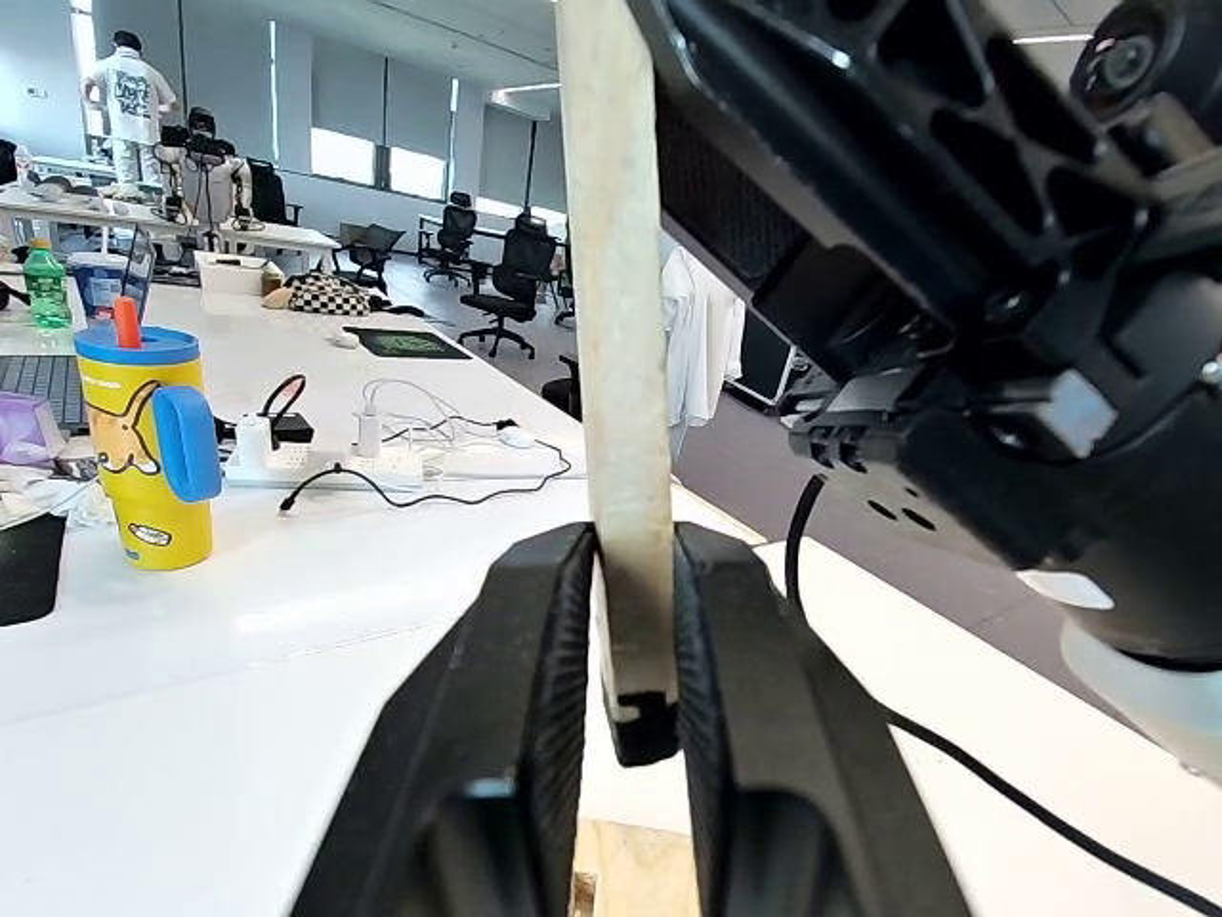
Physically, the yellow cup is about 20 centimetres in length.
